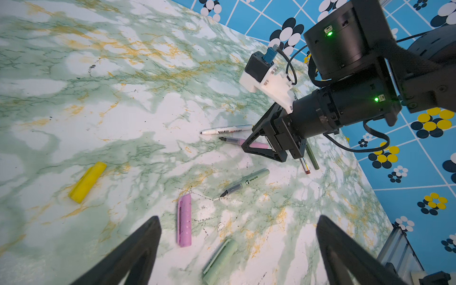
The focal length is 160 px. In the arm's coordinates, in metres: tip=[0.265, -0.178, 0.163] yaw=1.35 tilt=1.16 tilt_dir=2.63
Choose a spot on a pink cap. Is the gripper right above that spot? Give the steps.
Pink cap: pixel (184, 220)
Where the gripper would land: (170, 238)
Offset right in the image ~ 0.012 m
Offset up in the image ~ 0.019 m
Image right, in the arm's axes = (cos(yaw), sin(yaw)) = (cos(1.35), sin(1.35)) = (0.219, 0.976)
Image up, in the arm's axes = (-sin(yaw), cos(yaw)) = (-0.976, 0.219)
Move = offset right * image right + offset up * image up = 0.012 * (0.219, 0.976) + 0.019 * (-0.976, 0.219) = (-0.016, 0.016) m
Goal = tip + move = (0.265, -0.178) + (-0.016, 0.016) = (0.249, -0.162) m
Length of the move = sqrt((-0.016)**2 + 0.016**2) = 0.023 m
Lined up (within 0.02 m)? 0.023 >= 0.02, so no
